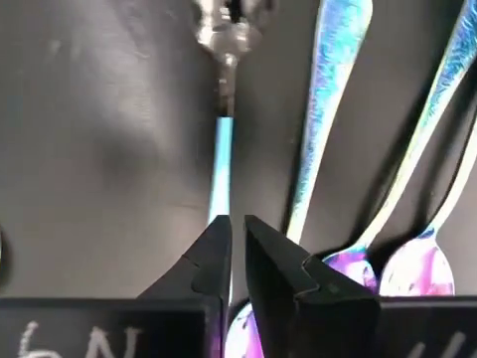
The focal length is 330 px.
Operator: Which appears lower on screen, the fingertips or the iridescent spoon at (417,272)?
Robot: The iridescent spoon at (417,272)
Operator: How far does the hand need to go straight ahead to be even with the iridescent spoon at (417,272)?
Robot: Roughly 36 mm
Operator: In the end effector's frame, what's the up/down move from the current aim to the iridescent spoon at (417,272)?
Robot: Down 44 mm
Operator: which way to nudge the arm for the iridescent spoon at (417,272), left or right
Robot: Right
